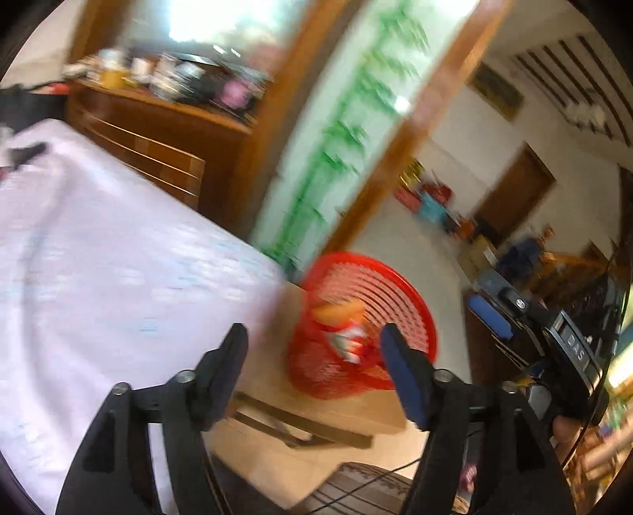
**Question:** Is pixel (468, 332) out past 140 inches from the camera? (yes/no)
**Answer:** No.

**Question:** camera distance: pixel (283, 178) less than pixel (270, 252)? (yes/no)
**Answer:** Yes.

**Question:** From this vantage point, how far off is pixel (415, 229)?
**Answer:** Roughly 116 inches.

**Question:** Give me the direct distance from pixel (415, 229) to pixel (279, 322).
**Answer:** Roughly 115 inches.

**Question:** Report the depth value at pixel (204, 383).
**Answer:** Roughly 3 inches.

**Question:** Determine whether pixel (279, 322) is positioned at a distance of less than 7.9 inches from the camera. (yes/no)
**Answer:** No.

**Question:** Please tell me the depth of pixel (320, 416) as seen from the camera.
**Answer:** Roughly 15 inches.

